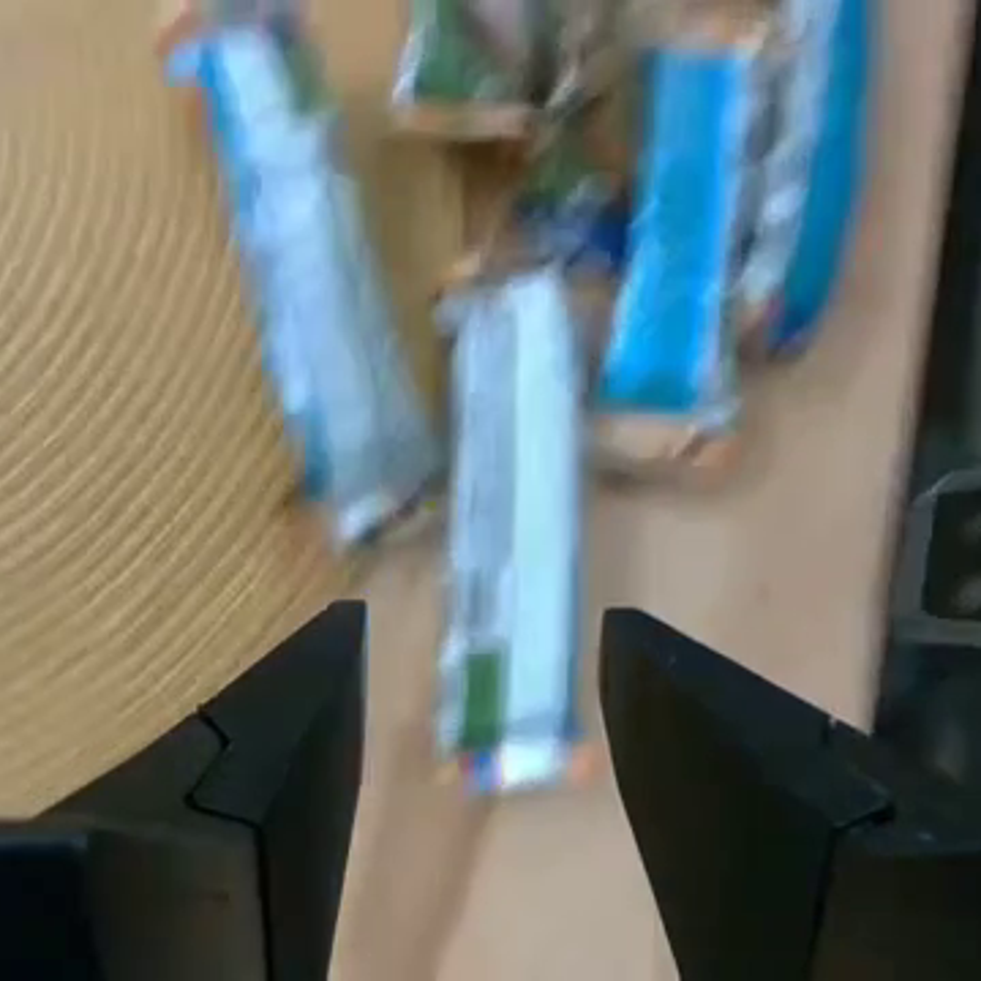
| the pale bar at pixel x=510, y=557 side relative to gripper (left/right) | right |
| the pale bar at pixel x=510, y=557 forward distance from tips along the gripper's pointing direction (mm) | 107 |
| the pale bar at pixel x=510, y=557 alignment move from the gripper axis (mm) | 12 right, then 34 down |
